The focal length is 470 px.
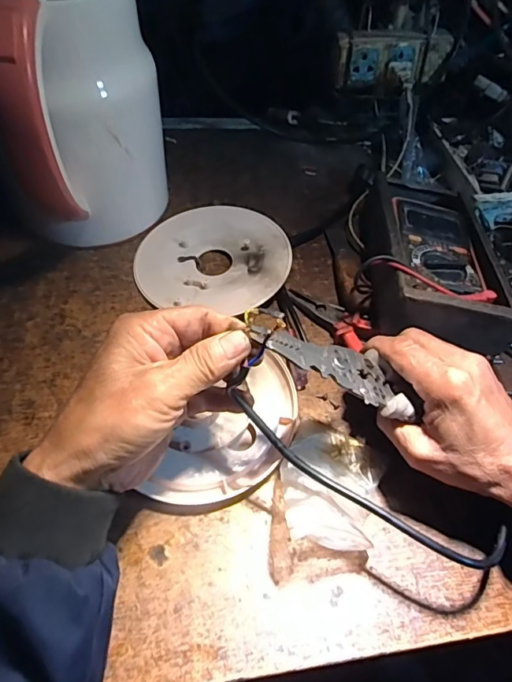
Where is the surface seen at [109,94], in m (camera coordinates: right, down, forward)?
(-0.125, -0.212, 0.398)

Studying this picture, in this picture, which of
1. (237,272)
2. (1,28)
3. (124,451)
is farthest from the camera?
(237,272)

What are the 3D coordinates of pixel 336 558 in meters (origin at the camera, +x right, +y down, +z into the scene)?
(0.055, 0.149, 0.325)

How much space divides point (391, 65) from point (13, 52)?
397mm

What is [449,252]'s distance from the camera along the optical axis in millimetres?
432

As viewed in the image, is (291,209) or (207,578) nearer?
(207,578)

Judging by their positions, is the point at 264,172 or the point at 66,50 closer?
the point at 66,50

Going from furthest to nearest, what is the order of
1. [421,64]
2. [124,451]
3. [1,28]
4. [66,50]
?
[421,64] > [66,50] > [1,28] > [124,451]

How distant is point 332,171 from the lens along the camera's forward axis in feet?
1.872

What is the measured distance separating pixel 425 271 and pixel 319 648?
0.294 meters

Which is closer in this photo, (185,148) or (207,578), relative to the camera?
(207,578)

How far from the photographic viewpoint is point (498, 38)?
1.759 feet

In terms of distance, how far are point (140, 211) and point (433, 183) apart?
34.4 cm

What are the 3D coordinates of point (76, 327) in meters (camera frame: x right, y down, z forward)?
(-0.156, -0.013, 0.413)

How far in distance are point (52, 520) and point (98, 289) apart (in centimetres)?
24.9

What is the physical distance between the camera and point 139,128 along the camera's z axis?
43.4 cm

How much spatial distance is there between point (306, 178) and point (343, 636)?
46.3 cm

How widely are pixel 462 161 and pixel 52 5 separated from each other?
1.454 ft

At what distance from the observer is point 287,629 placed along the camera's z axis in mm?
300

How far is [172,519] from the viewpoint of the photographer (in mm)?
333

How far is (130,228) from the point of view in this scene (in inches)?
18.81

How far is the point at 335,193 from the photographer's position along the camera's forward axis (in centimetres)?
54.6

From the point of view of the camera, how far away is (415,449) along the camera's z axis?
12.33 inches
